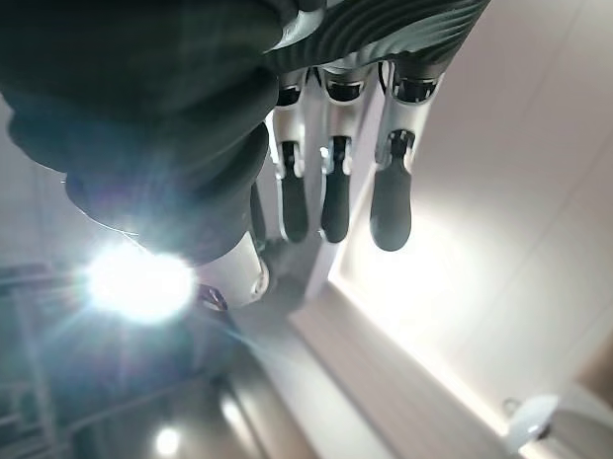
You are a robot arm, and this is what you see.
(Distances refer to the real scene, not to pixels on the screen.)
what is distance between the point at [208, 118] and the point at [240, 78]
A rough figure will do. Between the point at [208, 118] and the point at [240, 78], the distance is 1 cm.
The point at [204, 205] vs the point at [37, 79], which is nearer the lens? Looking at the point at [204, 205] and the point at [37, 79], the camera sits closer to the point at [37, 79].
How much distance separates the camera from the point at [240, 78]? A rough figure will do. The estimated depth of the point at [240, 78] from the camera is 6 cm.
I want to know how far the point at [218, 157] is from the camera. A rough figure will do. Measured from the camera, the point at [218, 157] is 7 cm away.
